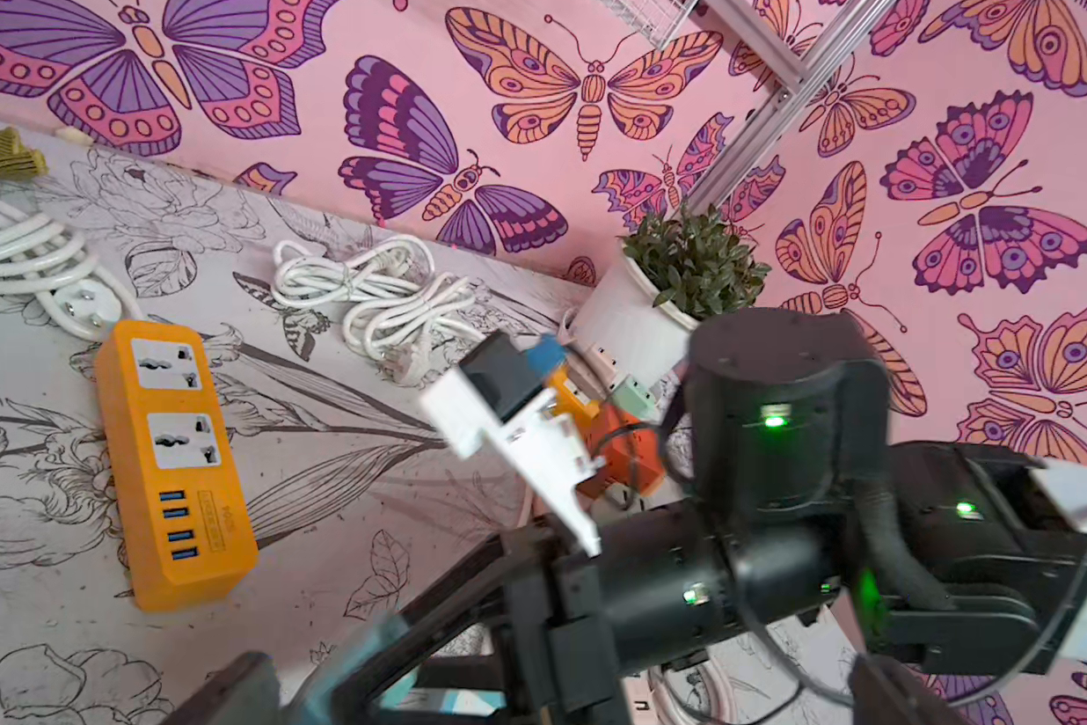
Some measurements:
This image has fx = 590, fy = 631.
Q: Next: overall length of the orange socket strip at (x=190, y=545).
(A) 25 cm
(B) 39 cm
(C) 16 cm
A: (C) 16 cm
